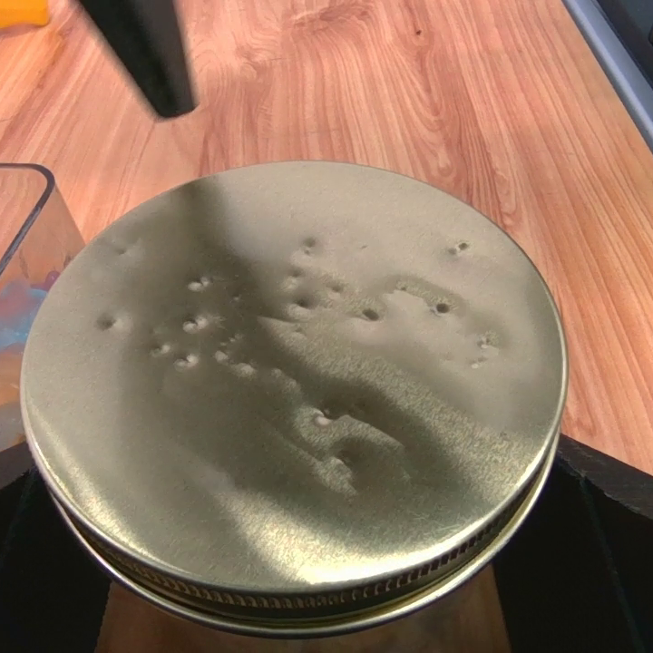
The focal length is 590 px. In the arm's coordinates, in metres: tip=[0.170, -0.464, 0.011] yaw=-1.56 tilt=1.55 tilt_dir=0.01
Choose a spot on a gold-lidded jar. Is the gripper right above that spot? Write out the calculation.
Gold-lidded jar: at (294, 364)
Where the gripper would land: (305, 406)
Offset right in the image ≈ 0.007 m
Offset up in the image ≈ -0.029 m (measured parallel to the ground, though from here the point appears above the landing spot)
Image right, in the arm's axes = (cos(yaw), sin(yaw)) = (cos(-1.56), sin(-1.56)) = (0.011, -1.000)
Image up, in the arm's axes = (-sin(yaw), cos(yaw)) = (1.000, 0.011)
Move = offset right × image right + offset up × image up = 0.007 × (0.011, -1.000) + (-0.029) × (1.000, 0.011) = (-0.029, -0.007) m
Target = tip + move = (0.170, -0.464) + (-0.029, -0.007) = (0.141, -0.471) m
Length of the move = √((-0.029)² + (-0.007)²) = 0.030 m
Lined up (within 0.02 m)? 0.030 ≥ 0.02, so no
